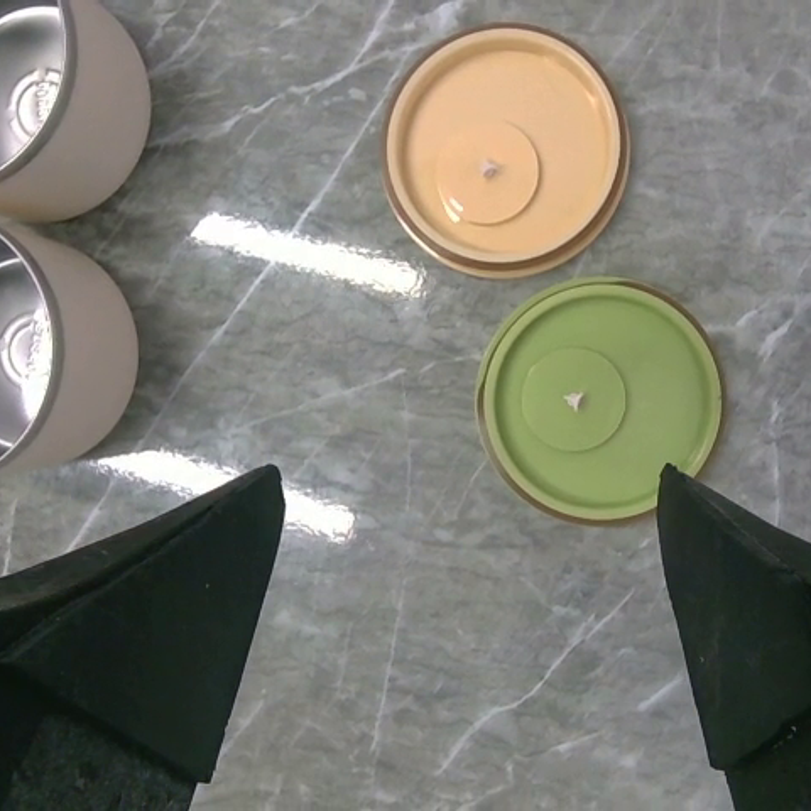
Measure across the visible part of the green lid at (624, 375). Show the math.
Physical size ≈ 10.9 cm
Opposite edges: (507, 475), (691, 319)
Size in the image = √((691 − 507)² + (475 − 319)²) = 241 px
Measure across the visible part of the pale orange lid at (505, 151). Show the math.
Physical size ≈ 11.1 cm
Opposite edges: (386, 151), (627, 151)
Size in the image = 627 − 386 = 241 px
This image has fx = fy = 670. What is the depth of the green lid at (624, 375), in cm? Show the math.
Distance = focal length × physical size / size in the image = 670 × 10.9 / 241 = 30.3 cm
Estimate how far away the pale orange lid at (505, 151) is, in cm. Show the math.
Distance = focal length × physical size / size in the image = 670 × 11.1 / 241 = 30.9 cm
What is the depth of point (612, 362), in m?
0.302
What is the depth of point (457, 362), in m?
0.317
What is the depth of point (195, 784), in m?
0.108
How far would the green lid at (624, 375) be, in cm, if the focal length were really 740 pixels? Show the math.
Distance = focal length × physical size / size in the image = 740 × 10.9 / 241 = 33.5 cm
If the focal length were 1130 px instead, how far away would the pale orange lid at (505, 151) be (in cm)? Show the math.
Distance = focal length × physical size / size in the image = 1130 × 11.1 / 241 = 52.0 cm
